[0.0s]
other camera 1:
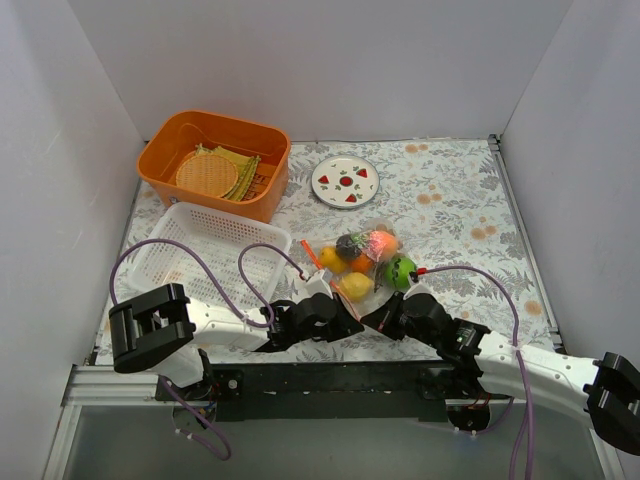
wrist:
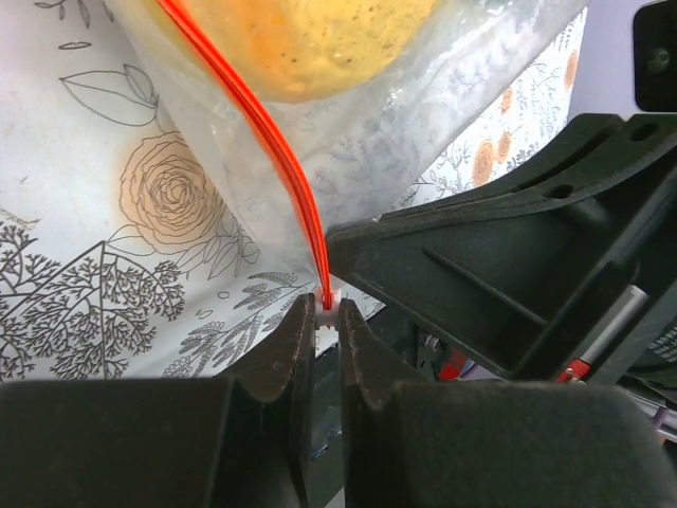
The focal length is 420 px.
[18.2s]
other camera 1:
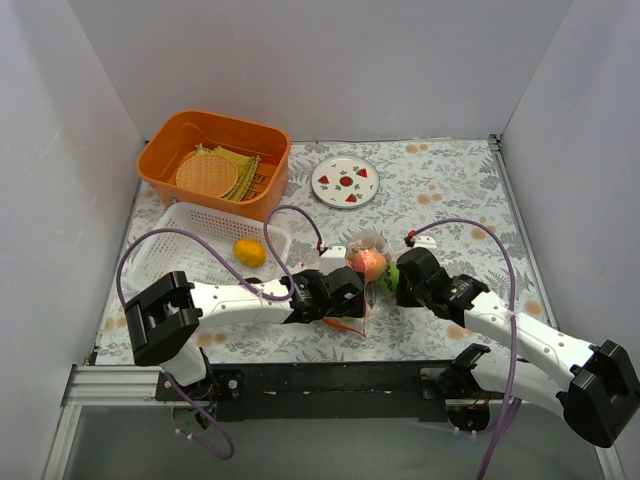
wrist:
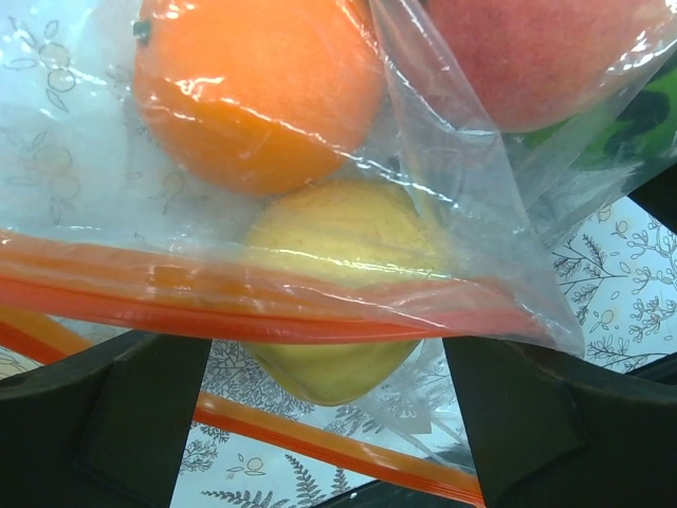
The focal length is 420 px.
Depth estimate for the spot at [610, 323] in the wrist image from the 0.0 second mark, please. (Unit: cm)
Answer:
By my estimate, the spot at [610, 323] in the wrist image from the 0.0 second mark is 13.2 centimetres from the camera.
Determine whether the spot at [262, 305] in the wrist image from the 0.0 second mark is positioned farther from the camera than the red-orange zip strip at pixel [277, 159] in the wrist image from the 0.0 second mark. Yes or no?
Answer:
yes
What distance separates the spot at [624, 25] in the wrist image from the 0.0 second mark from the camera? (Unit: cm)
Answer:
The range from the camera to the spot at [624, 25] in the wrist image from the 0.0 second mark is 44.6 centimetres.
